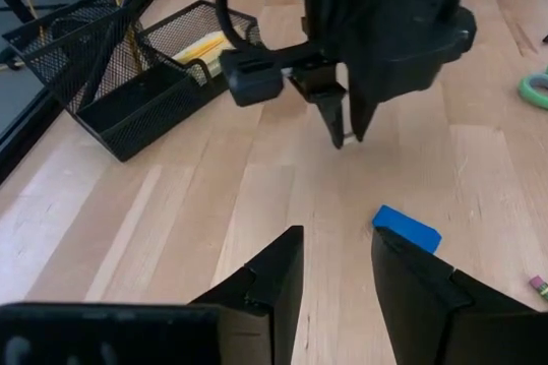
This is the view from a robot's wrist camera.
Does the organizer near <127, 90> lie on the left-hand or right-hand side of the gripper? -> left
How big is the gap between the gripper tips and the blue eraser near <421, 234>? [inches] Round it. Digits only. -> 6
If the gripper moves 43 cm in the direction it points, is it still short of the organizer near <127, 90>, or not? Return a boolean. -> false
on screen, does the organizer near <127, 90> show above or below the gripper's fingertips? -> above
